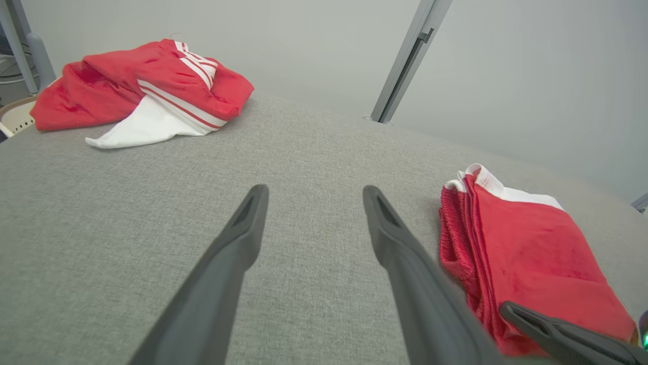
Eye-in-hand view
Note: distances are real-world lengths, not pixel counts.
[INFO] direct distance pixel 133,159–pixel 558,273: 39.8 centimetres
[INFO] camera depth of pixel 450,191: 24.9 centimetres
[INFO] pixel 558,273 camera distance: 20.4 centimetres
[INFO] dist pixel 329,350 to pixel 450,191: 18.1 centimetres
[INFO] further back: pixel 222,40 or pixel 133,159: pixel 222,40
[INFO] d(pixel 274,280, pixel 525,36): 77.4 centimetres
